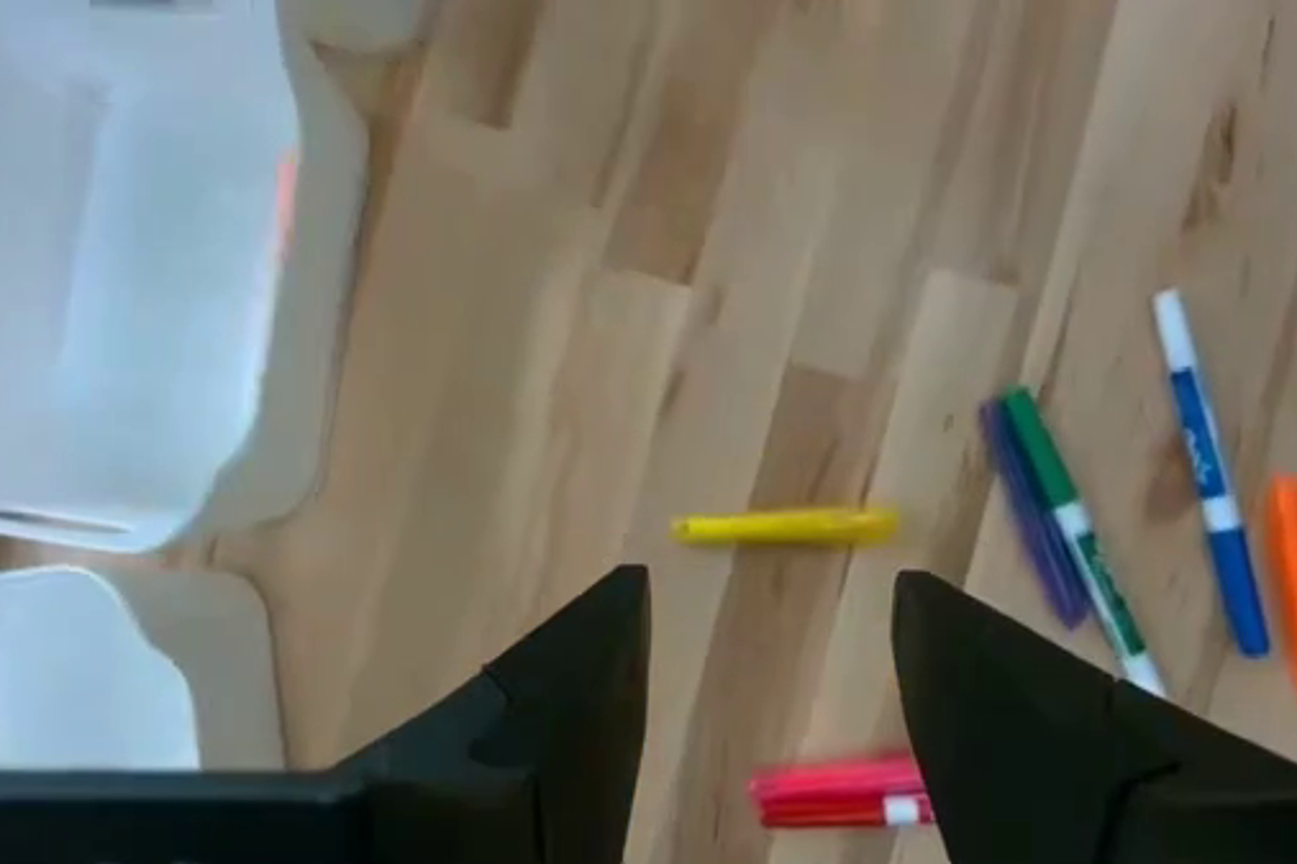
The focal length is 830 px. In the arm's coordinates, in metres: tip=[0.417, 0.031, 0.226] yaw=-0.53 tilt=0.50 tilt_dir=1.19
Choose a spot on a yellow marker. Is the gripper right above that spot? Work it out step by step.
Yellow marker: at (783, 526)
Where the gripper would land: (786, 600)
Error right in the image ≈ -0.001 m
Error up in the image ≈ 0.027 m
Image right, in the arm's axes = (cos(yaw), sin(yaw)) = (cos(-0.53), sin(-0.53)) = (0.863, -0.506)
Image up, in the arm's axes = (-sin(yaw), cos(yaw)) = (0.506, 0.863)
Move = error right * image right + error up * image up = -0.001 * (0.863, -0.506) + 0.027 * (0.506, 0.863) = (0.013, 0.024) m
Goal = tip + move = (0.417, 0.031) + (0.013, 0.024) = (0.430, 0.055) m
Length of the move = sqrt(0.013^2 + 0.024^2) = 0.027 m
Lined up (within 0.02 m)? 0.027 >= 0.02, so no
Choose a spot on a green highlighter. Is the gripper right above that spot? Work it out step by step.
Green highlighter: at (1044, 457)
Where the gripper would land: (786, 600)
Error right in the image ≈ 0.096 m
Error up in the image ≈ 0.052 m
Image right, in the arm's axes = (cos(yaw), sin(yaw)) = (cos(-0.53), sin(-0.53)) = (0.863, -0.506)
Image up, in the arm's axes = (-sin(yaw), cos(yaw)) = (0.506, 0.863)
Move = error right * image right + error up * image up = 0.096 * (0.863, -0.506) + 0.052 * (0.506, 0.863) = (0.109, -0.004) m
Goal = tip + move = (0.417, 0.031) + (0.109, -0.004) = (0.526, 0.027) m
Length of the move = sqrt(0.109^2 + (-0.004)^2) = 0.109 m
Lined up (within 0.02 m)? 0.109 >= 0.02, so no
